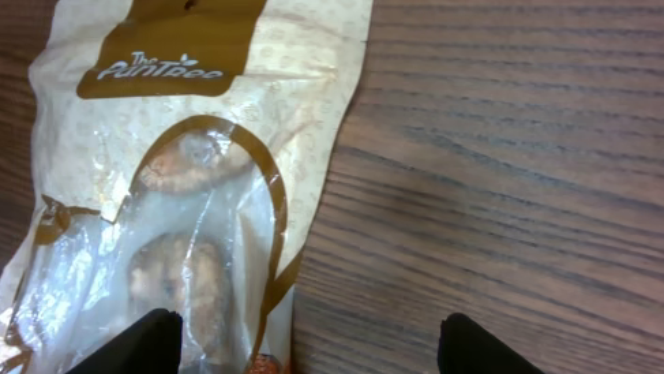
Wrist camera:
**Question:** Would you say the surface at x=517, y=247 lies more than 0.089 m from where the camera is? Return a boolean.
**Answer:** True

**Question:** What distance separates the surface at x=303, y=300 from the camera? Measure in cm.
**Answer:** Close to 17.6 cm.

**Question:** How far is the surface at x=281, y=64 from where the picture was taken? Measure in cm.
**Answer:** About 17.0 cm from the camera.

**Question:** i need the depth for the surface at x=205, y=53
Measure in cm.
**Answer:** I'd say 17.5 cm.

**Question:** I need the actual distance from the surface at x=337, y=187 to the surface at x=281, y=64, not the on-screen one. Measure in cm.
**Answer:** Roughly 5.3 cm.

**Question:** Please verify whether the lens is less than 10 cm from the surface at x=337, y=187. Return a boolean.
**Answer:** False

